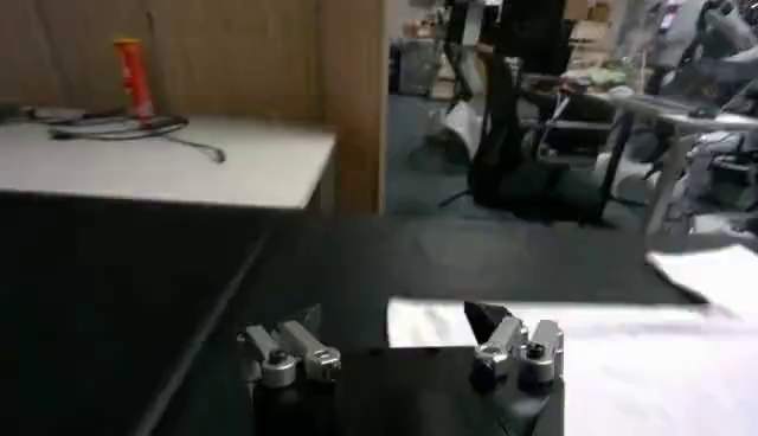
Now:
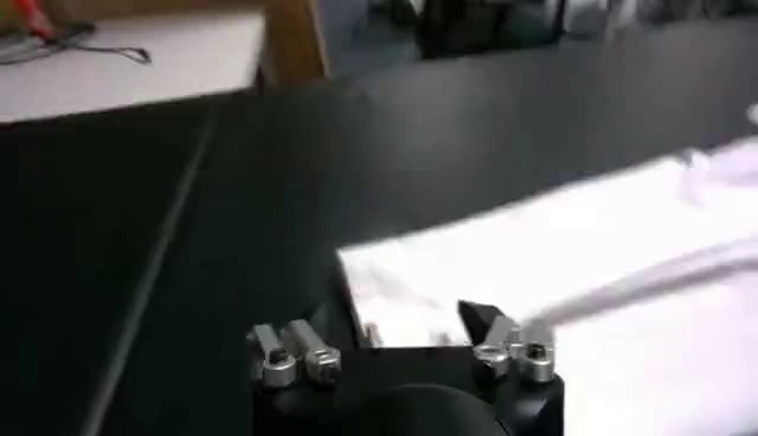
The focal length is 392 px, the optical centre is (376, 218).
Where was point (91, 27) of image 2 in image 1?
[185, 122]
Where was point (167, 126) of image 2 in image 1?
[221, 231]
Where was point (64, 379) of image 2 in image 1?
out of view
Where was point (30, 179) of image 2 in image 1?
[77, 258]
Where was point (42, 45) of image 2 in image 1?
[138, 129]
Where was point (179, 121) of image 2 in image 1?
[234, 229]
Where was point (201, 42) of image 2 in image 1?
[275, 153]
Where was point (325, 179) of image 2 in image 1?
[365, 332]
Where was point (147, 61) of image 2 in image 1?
[222, 160]
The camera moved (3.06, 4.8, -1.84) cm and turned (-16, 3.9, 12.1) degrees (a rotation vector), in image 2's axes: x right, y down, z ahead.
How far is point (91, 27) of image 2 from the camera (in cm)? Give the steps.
In image 1: (185, 122)
Lens distortion: small
Without the rotation = (185, 122) rotated by (16, -3.9, -12.1) degrees = (98, 42)
Parallax in y = 42 - 27 = 15 px
Pixels from centre = 42 - 218 = -176 px
Depth = (focal length * move down - pixels from centre * move ahead) / parallax = (392 * 4.8 - (-176) * (-1.84)) / 15 = (1881.6 - 323.84) / 15 = 1557.76 / 15 = 103.9 cm
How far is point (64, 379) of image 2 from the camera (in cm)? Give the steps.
In image 1: out of view, so can't triangulate
Estimated depth ≈ 28.2 cm
